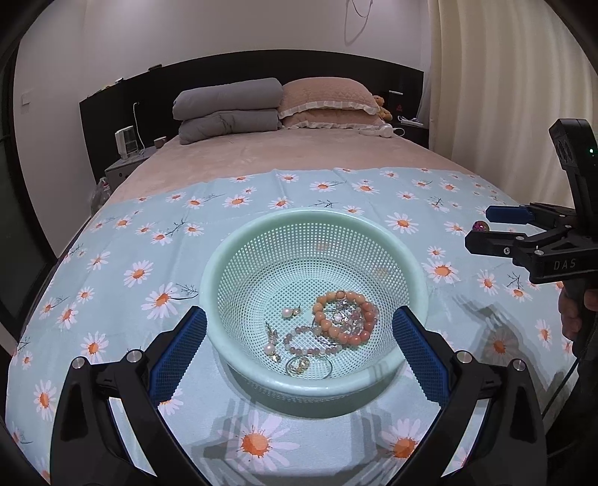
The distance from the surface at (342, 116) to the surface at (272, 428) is 149.8 cm.
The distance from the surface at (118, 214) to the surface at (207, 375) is 52.5 cm.
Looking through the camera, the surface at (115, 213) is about 47.7 cm away.
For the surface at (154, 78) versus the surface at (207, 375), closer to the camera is the surface at (207, 375).
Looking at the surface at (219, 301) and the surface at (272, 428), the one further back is the surface at (219, 301).
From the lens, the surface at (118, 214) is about 47.0 cm away.
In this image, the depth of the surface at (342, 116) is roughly 126.9 cm.
